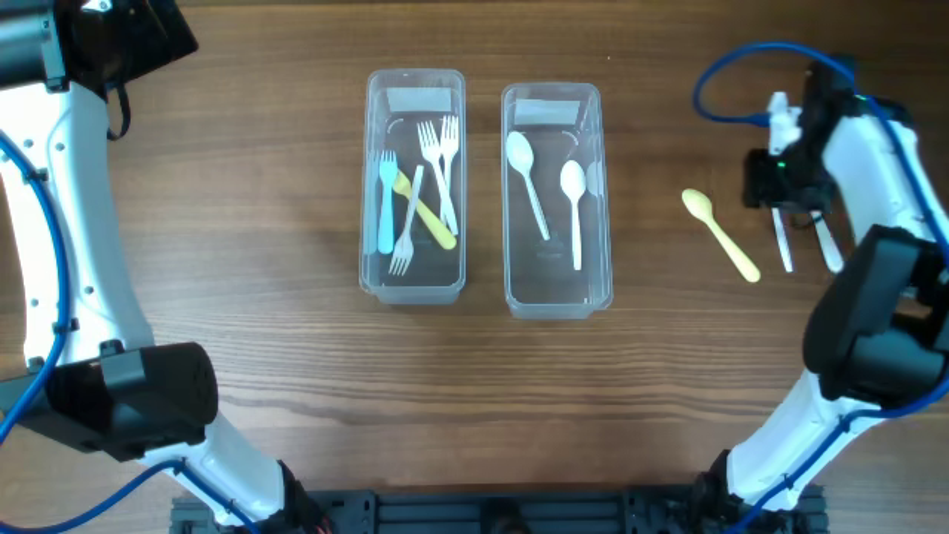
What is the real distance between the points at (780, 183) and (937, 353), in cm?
33.3
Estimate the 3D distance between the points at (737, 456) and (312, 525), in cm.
45.0
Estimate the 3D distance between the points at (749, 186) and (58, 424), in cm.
73.7
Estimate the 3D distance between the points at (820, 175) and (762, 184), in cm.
9.6
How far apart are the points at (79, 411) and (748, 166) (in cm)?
73.4
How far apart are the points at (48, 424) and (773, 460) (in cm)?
58.0
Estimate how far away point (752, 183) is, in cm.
81.6
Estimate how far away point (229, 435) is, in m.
0.60
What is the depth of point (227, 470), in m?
0.58
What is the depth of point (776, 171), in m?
0.79
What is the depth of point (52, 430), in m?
0.44
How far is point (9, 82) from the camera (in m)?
0.42
